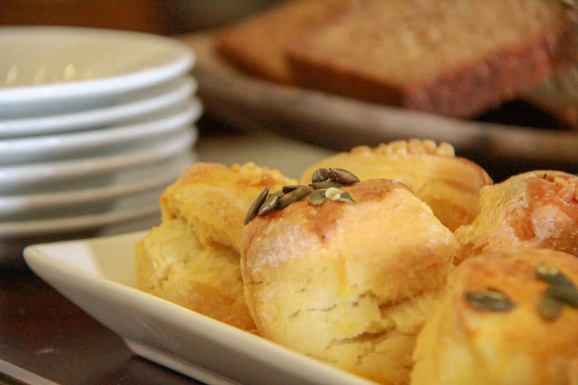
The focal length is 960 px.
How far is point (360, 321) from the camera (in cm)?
25.9
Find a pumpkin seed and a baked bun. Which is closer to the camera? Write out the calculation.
Pumpkin seed: pixel (489, 300), depth ≈ 22.8 cm
Baked bun: pixel (421, 175), depth ≈ 32.2 cm
Depths: 22.8 < 32.2
Closer to the camera: pumpkin seed
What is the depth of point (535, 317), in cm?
22.6
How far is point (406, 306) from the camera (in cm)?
26.3
